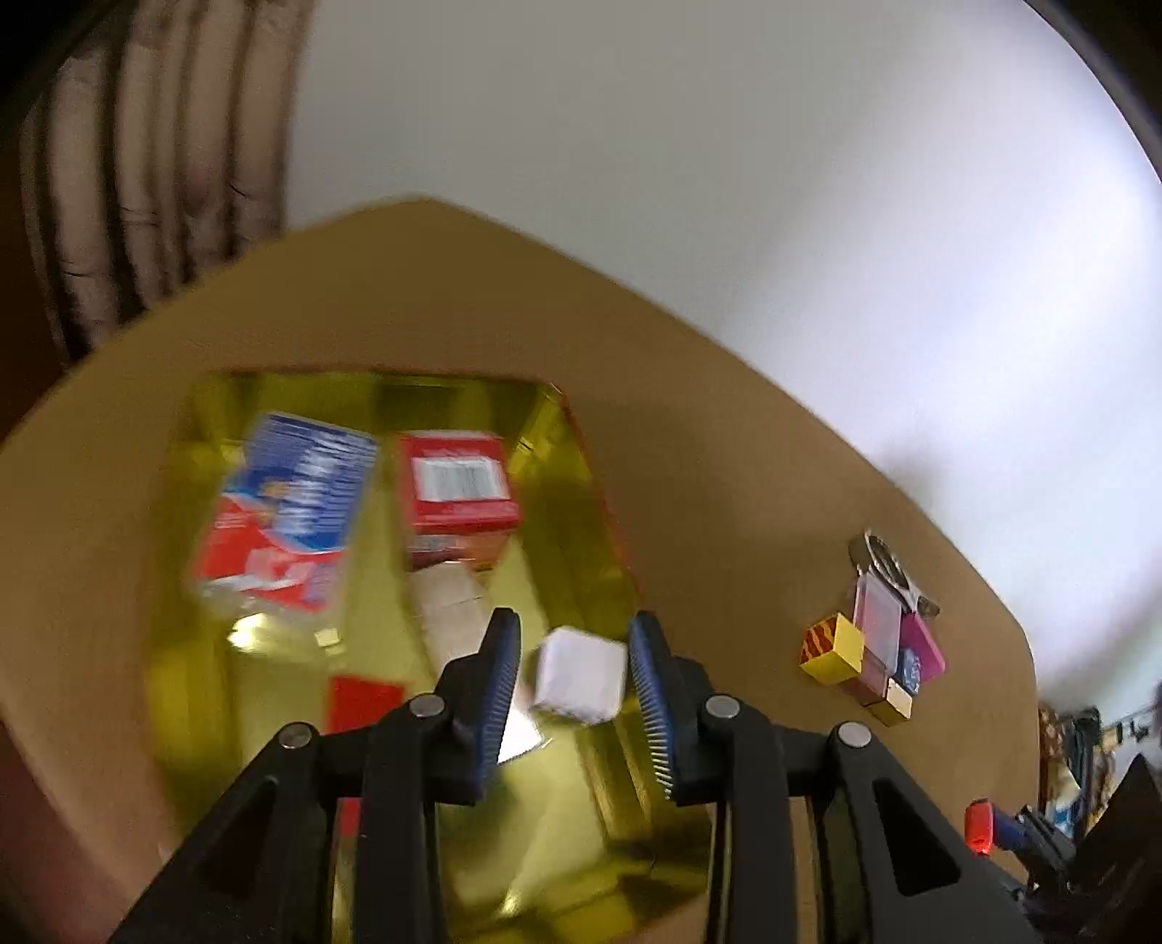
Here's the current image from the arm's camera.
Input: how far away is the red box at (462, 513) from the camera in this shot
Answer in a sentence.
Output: The camera is 15.4 cm from the red box at (462, 513).
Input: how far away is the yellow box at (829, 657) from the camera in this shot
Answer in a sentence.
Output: The camera is 22.5 cm from the yellow box at (829, 657).
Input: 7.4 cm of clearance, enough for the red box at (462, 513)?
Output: yes
